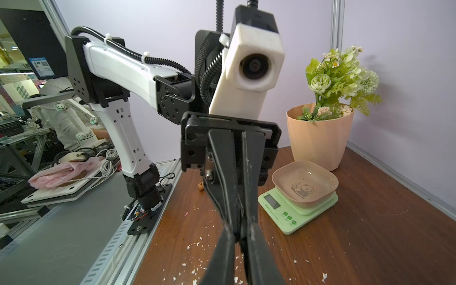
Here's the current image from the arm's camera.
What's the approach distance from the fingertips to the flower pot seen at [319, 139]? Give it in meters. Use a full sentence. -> The approach depth from the fingertips to the flower pot seen at [319, 139] is about 0.359 meters.
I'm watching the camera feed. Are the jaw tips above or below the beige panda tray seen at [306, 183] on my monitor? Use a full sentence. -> In the 2D image, the jaw tips are below the beige panda tray seen at [306, 183].
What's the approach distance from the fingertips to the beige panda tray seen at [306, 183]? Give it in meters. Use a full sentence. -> The approach depth from the fingertips to the beige panda tray seen at [306, 183] is about 0.291 meters.
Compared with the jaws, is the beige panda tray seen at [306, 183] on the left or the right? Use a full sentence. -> To bring the tool in line with the beige panda tray seen at [306, 183], nudge it right.
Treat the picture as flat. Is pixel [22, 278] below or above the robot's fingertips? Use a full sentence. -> Pixel [22, 278] appears below the robot's fingertips in the picture.
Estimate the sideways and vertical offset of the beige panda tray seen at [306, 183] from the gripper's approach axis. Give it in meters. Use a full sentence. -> The sideways and vertical offset from the gripper's axis to the beige panda tray seen at [306, 183] is 0.193 meters right and 0.203 meters down.
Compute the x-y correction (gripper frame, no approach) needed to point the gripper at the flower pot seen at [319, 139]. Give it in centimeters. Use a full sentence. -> The alignment correction needed for the flower pot seen at [319, 139] in gripper coordinates is 23.7 centimeters right and 10.8 centimeters down.
